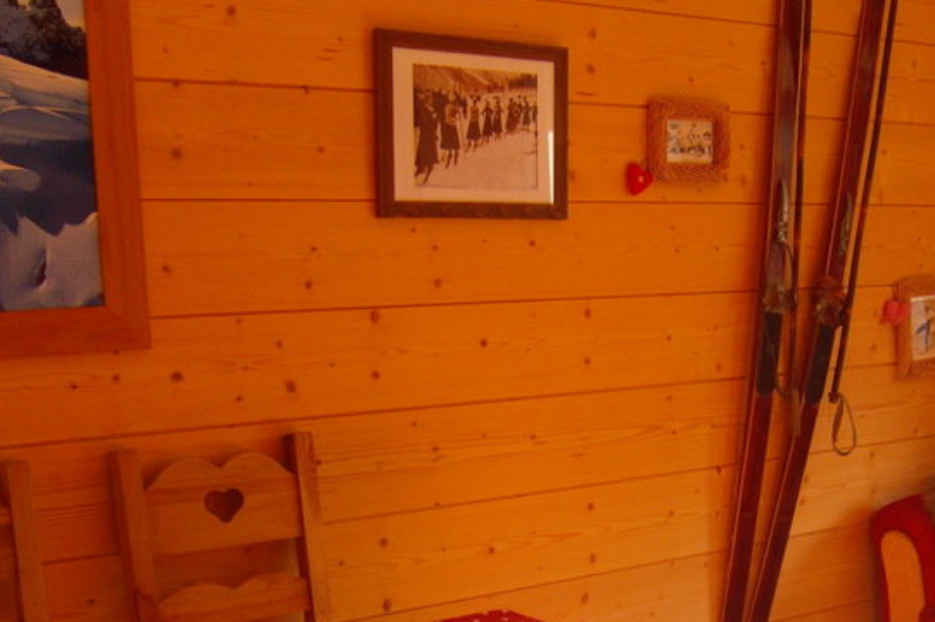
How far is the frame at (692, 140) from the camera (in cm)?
317.7
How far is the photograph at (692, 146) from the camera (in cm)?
317.7
